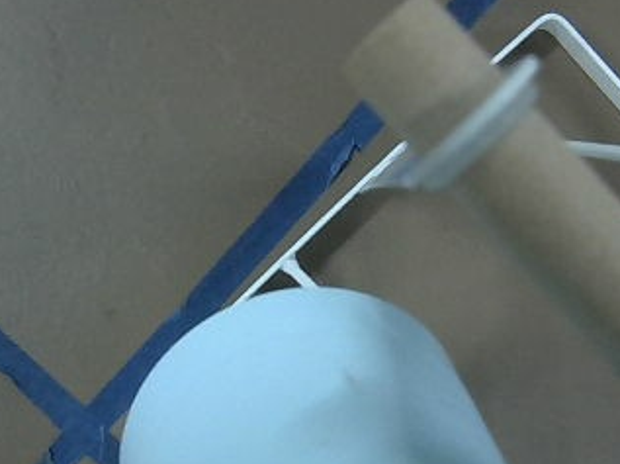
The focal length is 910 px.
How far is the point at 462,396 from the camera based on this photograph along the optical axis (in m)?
0.177

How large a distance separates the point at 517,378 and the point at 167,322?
4.21 inches

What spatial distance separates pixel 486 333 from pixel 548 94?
0.240 ft

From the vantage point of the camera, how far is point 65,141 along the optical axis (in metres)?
0.275

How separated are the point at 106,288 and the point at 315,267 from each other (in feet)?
0.210

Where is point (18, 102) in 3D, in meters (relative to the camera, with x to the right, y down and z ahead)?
(-0.088, -0.039, 0.276)

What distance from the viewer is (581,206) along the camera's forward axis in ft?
0.626

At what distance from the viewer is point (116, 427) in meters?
0.276

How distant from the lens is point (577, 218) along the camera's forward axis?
0.189 metres

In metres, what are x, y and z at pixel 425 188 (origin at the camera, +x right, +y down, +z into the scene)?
(0.032, -0.012, 0.249)

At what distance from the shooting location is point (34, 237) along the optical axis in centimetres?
27.6

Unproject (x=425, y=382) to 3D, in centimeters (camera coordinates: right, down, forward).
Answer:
(2.1, 2.8, 16.9)

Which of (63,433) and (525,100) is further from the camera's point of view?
(63,433)

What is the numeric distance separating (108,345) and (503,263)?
12.2cm

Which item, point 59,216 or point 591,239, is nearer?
point 591,239

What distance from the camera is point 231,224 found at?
0.274m

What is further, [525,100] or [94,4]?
[94,4]

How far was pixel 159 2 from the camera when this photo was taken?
0.898 ft

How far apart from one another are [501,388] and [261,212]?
0.090m

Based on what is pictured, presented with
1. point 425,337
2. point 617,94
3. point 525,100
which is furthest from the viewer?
point 617,94

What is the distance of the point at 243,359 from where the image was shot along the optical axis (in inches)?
6.76

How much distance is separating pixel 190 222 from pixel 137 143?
0.028 m

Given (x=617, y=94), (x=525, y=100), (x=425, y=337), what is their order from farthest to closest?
(x=617, y=94) → (x=525, y=100) → (x=425, y=337)
